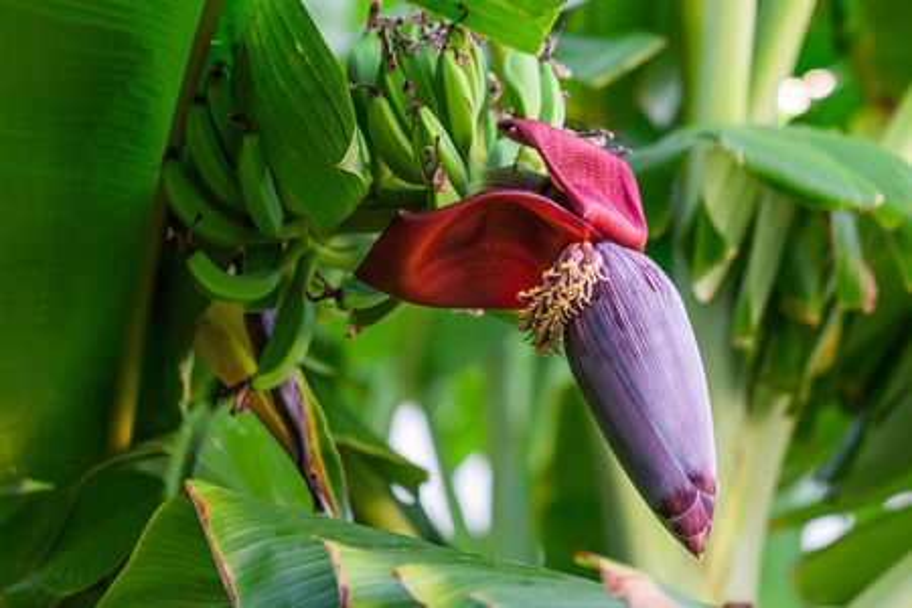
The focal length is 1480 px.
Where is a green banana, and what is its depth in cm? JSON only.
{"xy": [288, 333], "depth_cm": 112.0}
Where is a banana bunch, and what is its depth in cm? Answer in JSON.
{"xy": [248, 230], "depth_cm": 114.0}
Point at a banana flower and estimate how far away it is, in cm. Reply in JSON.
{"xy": [578, 307], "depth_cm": 94.3}
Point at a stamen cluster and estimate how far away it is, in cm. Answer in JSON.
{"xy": [560, 296], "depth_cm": 94.6}
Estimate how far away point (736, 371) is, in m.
1.672
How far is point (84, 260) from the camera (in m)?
1.188
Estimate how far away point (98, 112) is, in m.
1.138
